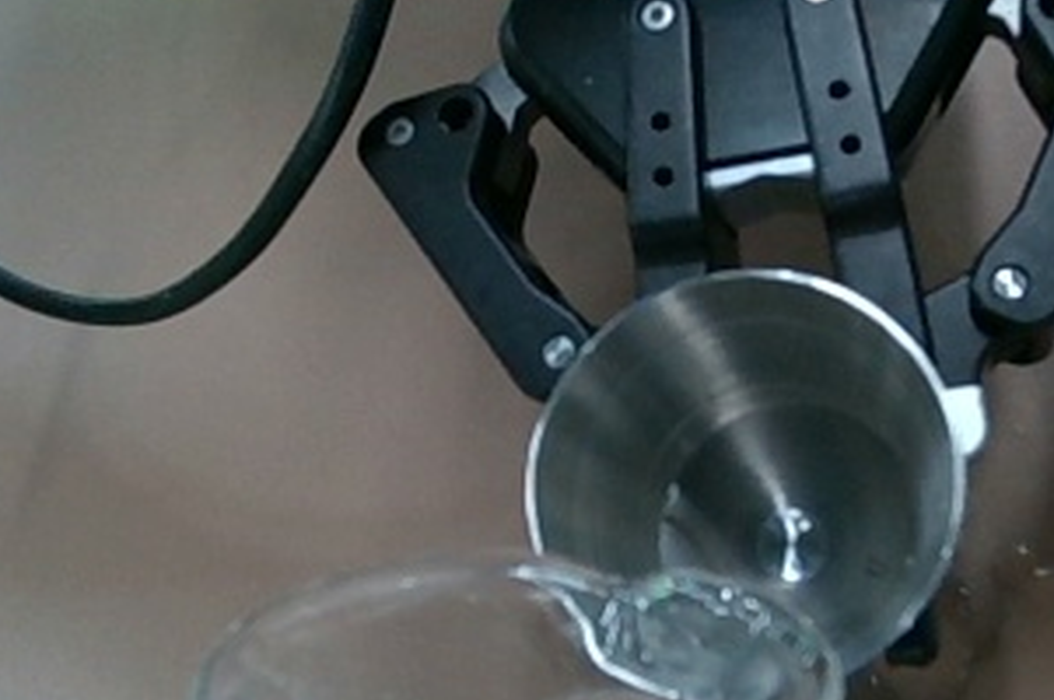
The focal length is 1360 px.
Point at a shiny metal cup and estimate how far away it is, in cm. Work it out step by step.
Pixel: (754, 425)
Endpoints: (573, 372), (962, 521)
Apparent size = √((962 - 573)² + (521 - 372)²) = 417 px
Real size ≈ 5.0 cm
Depth = focal length × real size / apparent size = 1360 × 5.0 / 417 = 16.3 cm
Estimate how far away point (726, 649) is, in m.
0.162
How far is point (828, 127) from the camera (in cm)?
20.9
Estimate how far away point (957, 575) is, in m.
0.267
